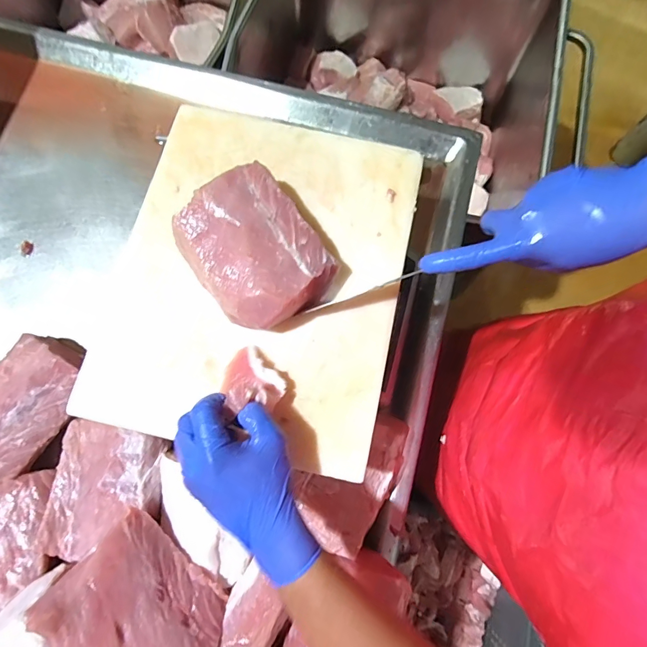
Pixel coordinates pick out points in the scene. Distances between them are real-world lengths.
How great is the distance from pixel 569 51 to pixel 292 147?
2.763 ft

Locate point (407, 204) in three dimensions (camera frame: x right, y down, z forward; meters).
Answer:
(0.096, -0.136, 0.456)

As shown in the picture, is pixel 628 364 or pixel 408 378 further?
pixel 408 378

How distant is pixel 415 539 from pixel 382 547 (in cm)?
42.9

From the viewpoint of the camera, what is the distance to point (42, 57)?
659mm

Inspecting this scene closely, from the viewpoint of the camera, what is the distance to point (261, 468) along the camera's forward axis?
32.7cm

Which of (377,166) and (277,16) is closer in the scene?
(377,166)

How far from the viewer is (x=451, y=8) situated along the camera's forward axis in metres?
1.23

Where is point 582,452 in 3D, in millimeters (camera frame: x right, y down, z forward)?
(158, 79, 244)

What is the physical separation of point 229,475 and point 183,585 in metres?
0.18

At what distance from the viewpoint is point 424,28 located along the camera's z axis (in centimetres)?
129.6

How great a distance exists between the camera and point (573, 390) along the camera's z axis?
0.934ft

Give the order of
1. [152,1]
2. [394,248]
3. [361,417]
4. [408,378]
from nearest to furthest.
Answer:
[361,417], [394,248], [408,378], [152,1]

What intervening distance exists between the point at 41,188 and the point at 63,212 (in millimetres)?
56

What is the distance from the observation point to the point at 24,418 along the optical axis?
0.47 m

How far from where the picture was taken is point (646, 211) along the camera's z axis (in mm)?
292

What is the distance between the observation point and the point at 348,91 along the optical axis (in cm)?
109.7

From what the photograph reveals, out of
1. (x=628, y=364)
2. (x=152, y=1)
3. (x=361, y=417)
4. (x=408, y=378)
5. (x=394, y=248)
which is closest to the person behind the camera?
(x=628, y=364)

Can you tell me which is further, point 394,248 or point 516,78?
point 516,78

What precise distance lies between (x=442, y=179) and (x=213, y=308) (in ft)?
1.37

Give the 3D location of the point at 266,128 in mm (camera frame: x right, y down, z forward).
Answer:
(-69, -234, 480)

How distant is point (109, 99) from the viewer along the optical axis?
64.5 centimetres

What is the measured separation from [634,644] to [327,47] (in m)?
1.39
